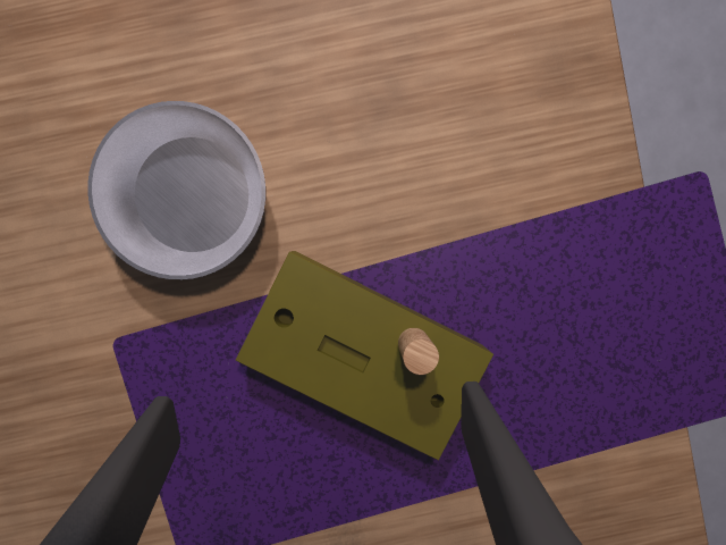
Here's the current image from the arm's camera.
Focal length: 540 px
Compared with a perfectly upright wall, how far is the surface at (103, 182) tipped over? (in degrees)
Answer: 19
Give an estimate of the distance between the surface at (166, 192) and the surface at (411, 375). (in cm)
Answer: 24
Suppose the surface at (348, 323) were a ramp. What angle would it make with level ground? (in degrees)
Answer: 0
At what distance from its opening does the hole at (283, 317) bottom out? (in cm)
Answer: 2
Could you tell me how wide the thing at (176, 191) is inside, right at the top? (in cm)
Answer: 12
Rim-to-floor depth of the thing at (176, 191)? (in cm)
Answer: 4
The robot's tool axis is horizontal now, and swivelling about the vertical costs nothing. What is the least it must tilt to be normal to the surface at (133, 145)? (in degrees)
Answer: 30
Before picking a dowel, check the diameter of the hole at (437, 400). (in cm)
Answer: 1
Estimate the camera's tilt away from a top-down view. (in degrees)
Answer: 3
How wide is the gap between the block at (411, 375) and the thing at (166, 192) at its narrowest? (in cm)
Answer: 3
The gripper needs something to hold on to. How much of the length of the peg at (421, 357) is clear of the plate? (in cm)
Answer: 5
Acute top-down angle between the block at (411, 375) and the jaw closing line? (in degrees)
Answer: 29
